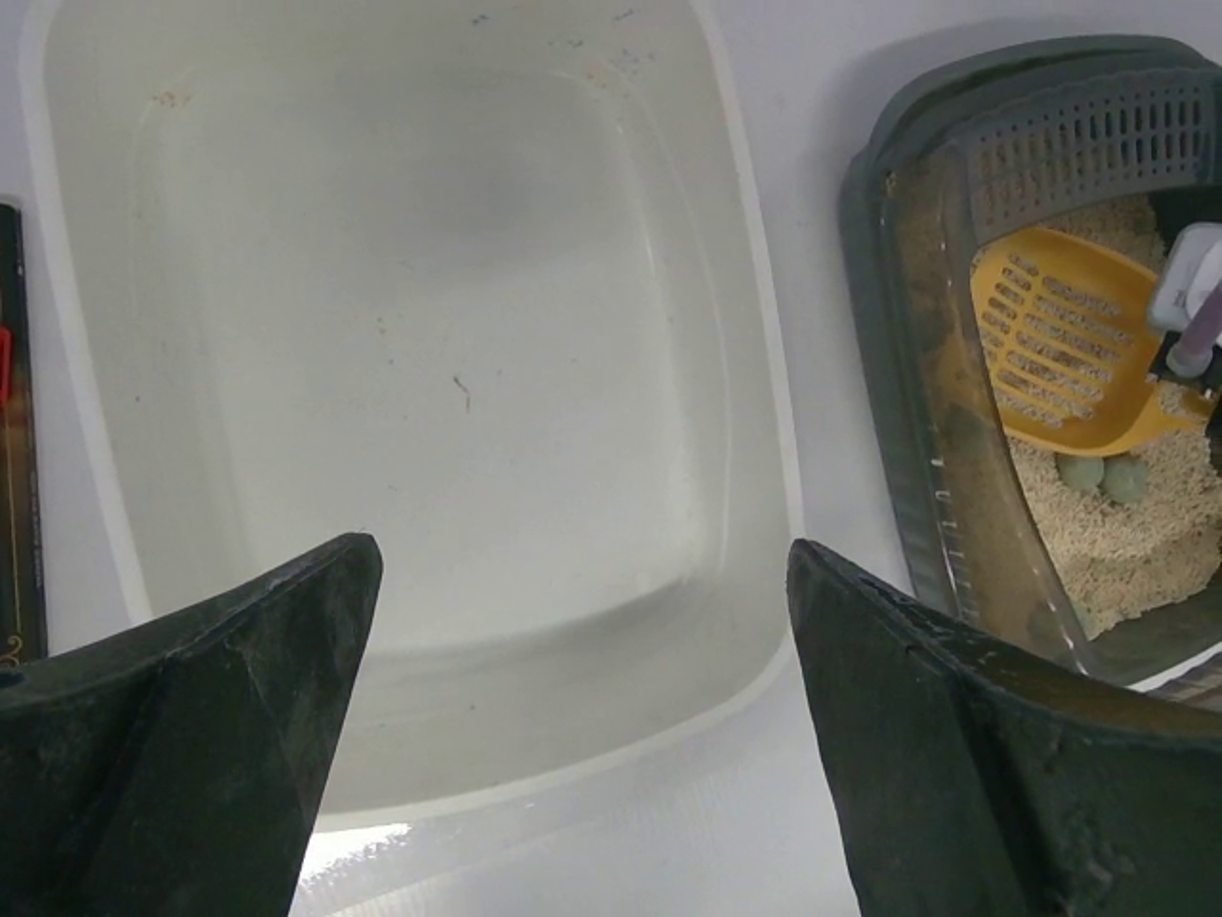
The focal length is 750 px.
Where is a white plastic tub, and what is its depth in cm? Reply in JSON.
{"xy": [409, 272], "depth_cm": 36.8}
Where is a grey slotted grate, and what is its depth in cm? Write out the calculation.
Location: (1100, 138)
Opposite edges: (1076, 83), (1108, 197)
Apparent span = √((1108 − 1076)² + (197 − 83)²) = 118 px
Actual span ≈ 6.0 cm
Depth = focal length × actual span ÷ apparent span = 750 × 6.0 ÷ 118 = 38.1 cm
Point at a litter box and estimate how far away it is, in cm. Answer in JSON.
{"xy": [1012, 138], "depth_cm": 36.2}
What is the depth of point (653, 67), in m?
0.359
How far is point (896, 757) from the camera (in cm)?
9.6
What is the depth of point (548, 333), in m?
0.388
